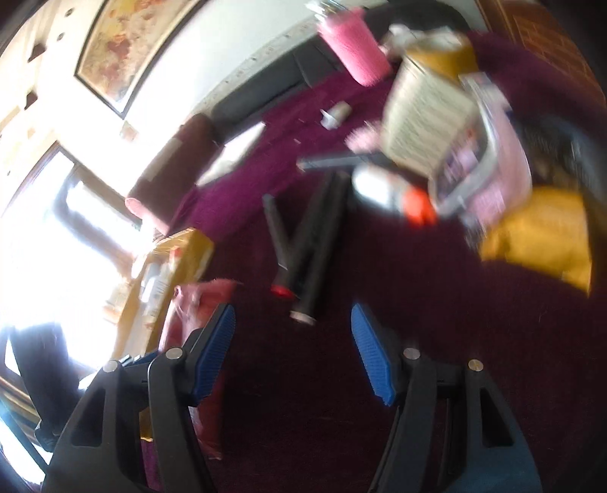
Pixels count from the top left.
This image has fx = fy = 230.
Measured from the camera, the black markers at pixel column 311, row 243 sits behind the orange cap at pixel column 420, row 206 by 0.047 metres.
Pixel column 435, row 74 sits 0.083 metres from the camera.
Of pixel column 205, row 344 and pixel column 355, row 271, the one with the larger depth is pixel column 355, row 271.
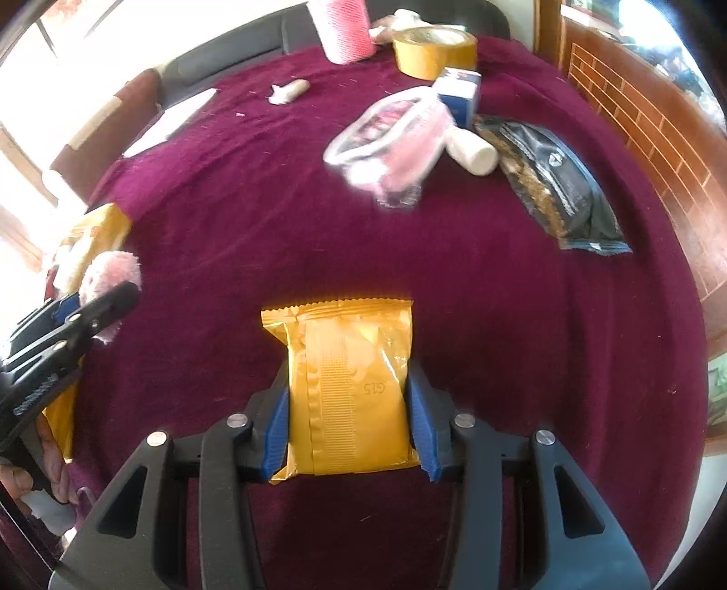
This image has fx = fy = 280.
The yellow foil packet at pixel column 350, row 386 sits 0.100 metres from the camera.
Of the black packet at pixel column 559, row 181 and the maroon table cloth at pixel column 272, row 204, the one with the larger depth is the maroon table cloth.
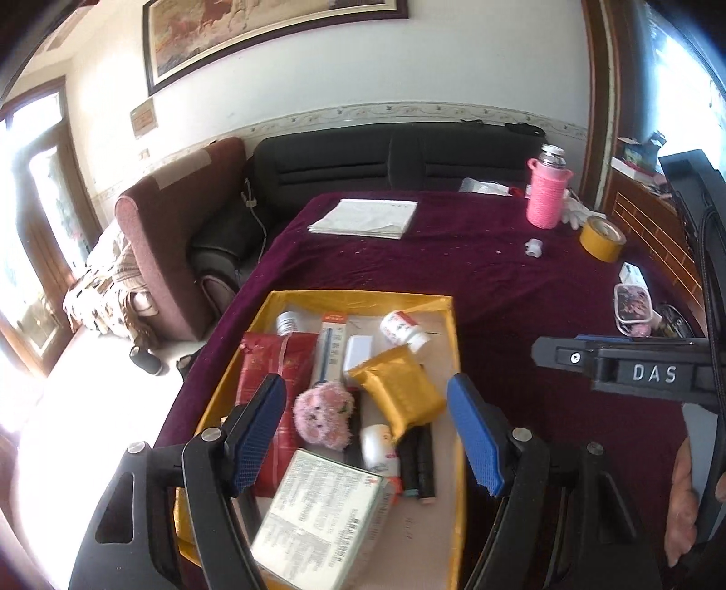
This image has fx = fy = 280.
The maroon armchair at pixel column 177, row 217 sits 1.026 metres from the camera.
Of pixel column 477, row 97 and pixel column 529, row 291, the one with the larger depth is pixel column 477, row 97.
